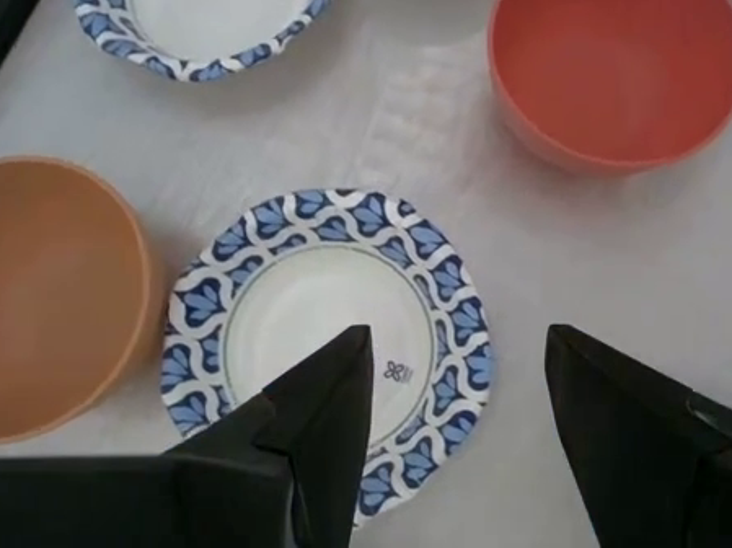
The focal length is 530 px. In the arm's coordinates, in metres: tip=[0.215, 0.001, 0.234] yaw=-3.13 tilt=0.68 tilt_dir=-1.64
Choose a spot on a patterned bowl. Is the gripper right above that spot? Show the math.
Patterned bowl: at (198, 23)
Where the gripper would land: (406, 412)
Error right in the picture ≈ -0.155 m
Error up in the picture ≈ 0.275 m
Picture right, in the arm's axes = (cos(yaw), sin(yaw)) = (cos(-3.13), sin(-3.13)) = (-1.000, -0.012)
Picture up, in the arm's axes = (-sin(yaw), cos(yaw)) = (0.012, -1.000)
Move = error right × picture right + error up × picture up = -0.155 × (-1.000, -0.012) + 0.275 × (0.012, -1.000) = (0.158, -0.273) m
Target = tip + move = (0.215, 0.001) + (0.158, -0.273) = (0.373, -0.272) m
Distance to move = √(0.158² + (-0.273)²) = 0.315 m
Lined up (within 0.02 m)? 0.315 ≥ 0.02, so no
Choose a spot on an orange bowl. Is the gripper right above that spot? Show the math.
Orange bowl: at (621, 49)
Where the gripper would land: (406, 412)
Error right in the picture ≈ 0.148 m
Error up in the picture ≈ 0.238 m
Picture right, in the arm's axes = (cos(yaw), sin(yaw)) = (cos(-3.13), sin(-3.13)) = (-1.000, -0.012)
Picture up, in the arm's axes = (-sin(yaw), cos(yaw)) = (0.012, -1.000)
Move = error right × picture right + error up × picture up = 0.148 × (-1.000, -0.012) + 0.238 × (0.012, -1.000) = (-0.145, -0.240) m
Target = tip + move = (0.215, 0.001) + (-0.145, -0.240) = (0.070, -0.239) m
Distance to move = √((-0.145)² + (-0.240)²) = 0.280 m
Lined up (within 0.02 m)? 0.280 ≥ 0.02, so no
